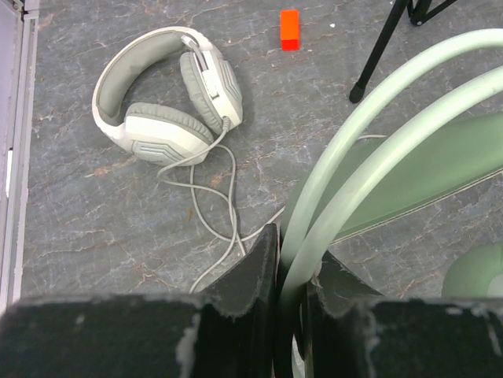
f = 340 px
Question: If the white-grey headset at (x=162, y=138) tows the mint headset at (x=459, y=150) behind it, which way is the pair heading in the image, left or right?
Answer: left

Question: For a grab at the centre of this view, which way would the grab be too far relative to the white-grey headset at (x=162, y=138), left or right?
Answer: right

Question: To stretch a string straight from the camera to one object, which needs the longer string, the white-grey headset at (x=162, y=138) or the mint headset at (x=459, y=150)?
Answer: the white-grey headset

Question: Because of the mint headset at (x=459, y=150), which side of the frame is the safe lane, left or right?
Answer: left

